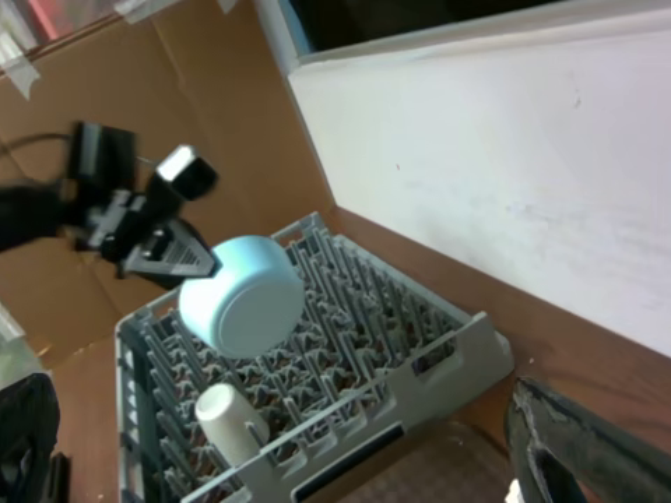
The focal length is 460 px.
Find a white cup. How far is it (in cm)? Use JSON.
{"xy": [225, 411], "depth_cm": 54.4}
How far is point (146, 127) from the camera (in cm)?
97.3
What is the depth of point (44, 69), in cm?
88.5
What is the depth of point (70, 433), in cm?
81.9
